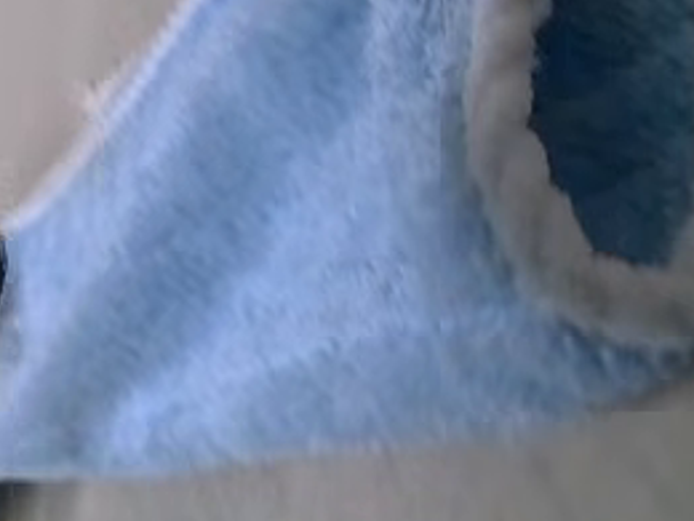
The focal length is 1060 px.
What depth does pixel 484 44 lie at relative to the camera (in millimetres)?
90

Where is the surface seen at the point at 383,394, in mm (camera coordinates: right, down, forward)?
(4, 17, 138)

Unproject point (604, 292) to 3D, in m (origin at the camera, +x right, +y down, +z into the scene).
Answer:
(0.020, 0.002, 0.085)

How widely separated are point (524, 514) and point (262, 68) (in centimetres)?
7.3

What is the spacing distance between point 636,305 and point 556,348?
0.071ft

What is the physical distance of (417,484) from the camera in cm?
14.8

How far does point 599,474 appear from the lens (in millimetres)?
115

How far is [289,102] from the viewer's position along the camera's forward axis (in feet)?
0.50

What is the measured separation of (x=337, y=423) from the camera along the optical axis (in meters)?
0.15

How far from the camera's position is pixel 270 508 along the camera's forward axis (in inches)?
7.46

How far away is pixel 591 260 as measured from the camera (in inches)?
3.34

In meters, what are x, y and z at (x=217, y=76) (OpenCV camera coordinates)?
(-0.020, -0.029, 0.163)

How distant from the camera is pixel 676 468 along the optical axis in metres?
0.10

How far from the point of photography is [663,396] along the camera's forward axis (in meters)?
0.10
